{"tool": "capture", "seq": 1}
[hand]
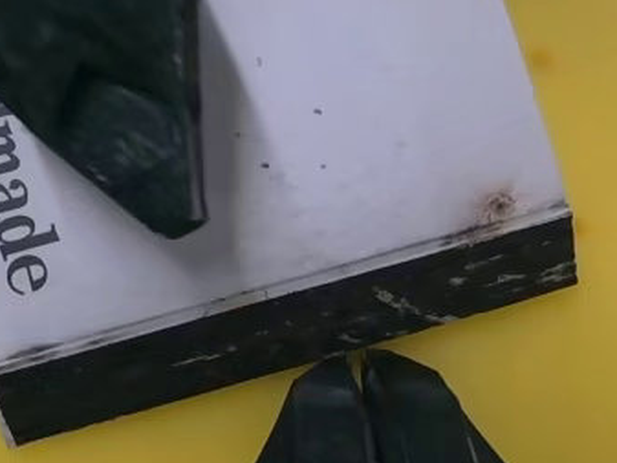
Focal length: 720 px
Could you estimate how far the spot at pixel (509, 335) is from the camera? 10.3 cm
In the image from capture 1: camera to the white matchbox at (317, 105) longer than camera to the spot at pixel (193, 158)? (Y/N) Y
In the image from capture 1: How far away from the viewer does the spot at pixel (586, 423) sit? 9.8 cm
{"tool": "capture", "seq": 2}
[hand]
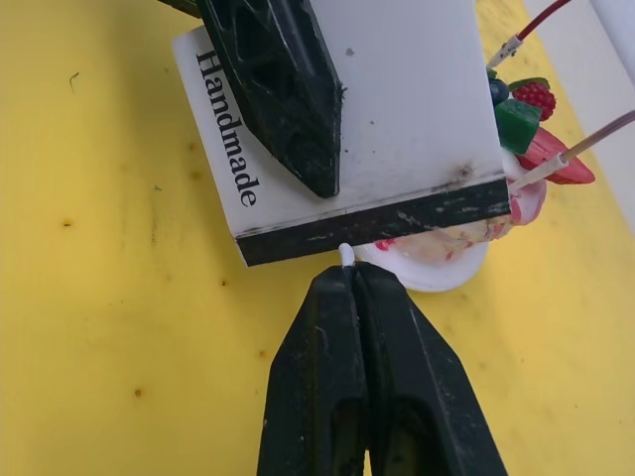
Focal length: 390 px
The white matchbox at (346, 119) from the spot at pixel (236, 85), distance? 3.2 cm
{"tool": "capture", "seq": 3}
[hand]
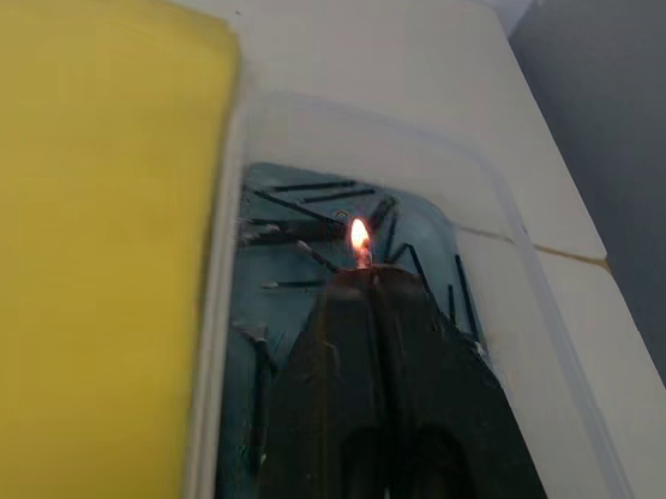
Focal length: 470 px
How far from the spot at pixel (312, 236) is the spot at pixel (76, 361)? 11.8 cm
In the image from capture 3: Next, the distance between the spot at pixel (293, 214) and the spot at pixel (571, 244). 24.5 cm
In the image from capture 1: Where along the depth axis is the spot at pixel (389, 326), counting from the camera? 10.0 cm
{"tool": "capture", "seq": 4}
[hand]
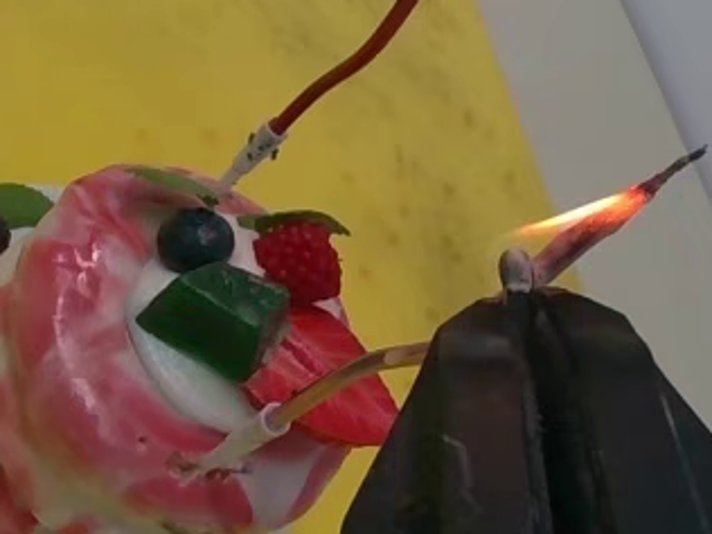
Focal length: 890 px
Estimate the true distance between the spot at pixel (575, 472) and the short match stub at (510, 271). 4.1 cm
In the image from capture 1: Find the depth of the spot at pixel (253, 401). 9.9 cm
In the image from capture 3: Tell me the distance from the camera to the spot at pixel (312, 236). 23.9 cm
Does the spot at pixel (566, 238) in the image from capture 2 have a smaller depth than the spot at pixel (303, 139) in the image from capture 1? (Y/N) N
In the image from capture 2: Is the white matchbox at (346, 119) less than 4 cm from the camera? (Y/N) N
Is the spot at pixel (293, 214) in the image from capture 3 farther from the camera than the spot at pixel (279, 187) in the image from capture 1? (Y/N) Y
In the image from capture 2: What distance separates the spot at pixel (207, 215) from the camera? 17.0 cm
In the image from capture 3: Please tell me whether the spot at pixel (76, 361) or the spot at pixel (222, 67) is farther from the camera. the spot at pixel (222, 67)
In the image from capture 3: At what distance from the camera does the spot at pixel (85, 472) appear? 15.2 cm
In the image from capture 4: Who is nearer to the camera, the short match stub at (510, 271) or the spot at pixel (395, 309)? the short match stub at (510, 271)
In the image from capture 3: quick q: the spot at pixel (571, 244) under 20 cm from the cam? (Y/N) N
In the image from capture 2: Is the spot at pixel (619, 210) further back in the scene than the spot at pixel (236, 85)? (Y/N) Y
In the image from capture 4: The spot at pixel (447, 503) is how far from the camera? 6.5 cm
